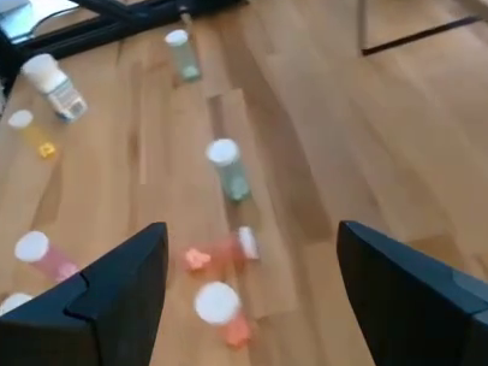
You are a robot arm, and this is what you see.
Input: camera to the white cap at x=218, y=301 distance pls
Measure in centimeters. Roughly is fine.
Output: 25 centimetres
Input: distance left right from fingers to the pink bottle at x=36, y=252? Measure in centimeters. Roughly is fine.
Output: 16 centimetres to the left
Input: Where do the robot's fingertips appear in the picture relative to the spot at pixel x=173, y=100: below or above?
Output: Below
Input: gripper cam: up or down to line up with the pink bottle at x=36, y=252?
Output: Down
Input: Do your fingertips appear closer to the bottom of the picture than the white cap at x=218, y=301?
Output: No
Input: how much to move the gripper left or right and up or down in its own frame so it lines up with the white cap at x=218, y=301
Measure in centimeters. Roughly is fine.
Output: 1 centimetre to the left, then 11 centimetres down
